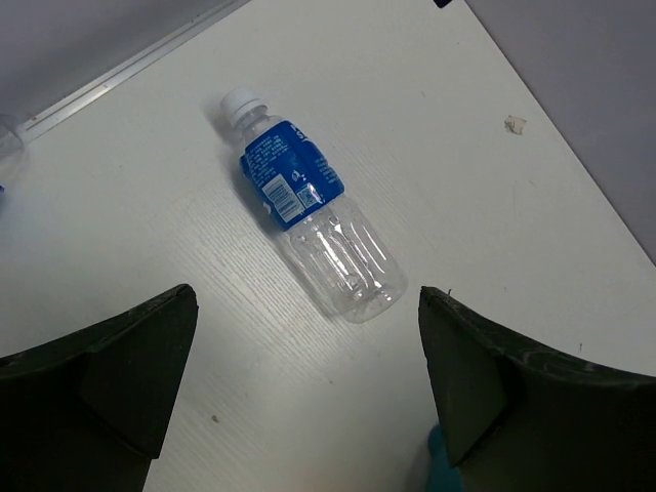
Operator question: is the bottle at (346,263) to the gripper's left in this view? Reply YES or NO.
NO
how much further forward from the fingertips to the bottle at (346,263)
(in centimetres) No need to be exact.
14 cm
